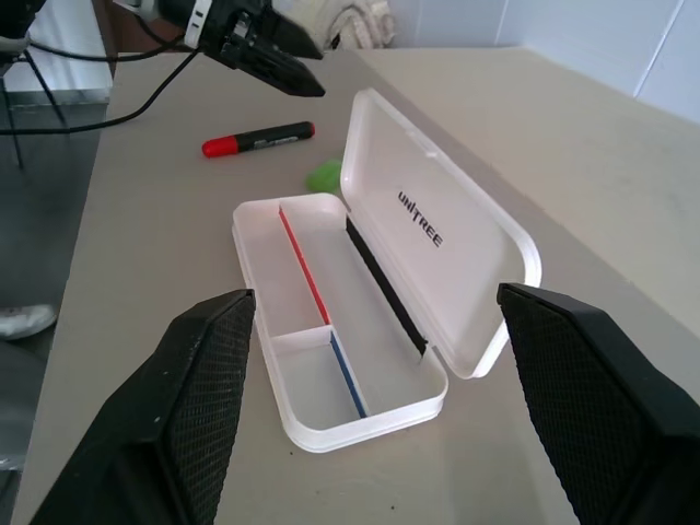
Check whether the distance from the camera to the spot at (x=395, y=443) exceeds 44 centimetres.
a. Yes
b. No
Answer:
b
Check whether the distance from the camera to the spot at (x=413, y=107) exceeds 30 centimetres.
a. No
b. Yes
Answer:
b
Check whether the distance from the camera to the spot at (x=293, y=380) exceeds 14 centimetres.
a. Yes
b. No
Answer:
a
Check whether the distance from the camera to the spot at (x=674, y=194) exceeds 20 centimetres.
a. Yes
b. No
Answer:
a
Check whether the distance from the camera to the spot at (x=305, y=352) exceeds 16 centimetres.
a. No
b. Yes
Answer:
b
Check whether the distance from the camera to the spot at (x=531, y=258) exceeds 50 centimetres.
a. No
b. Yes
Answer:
a
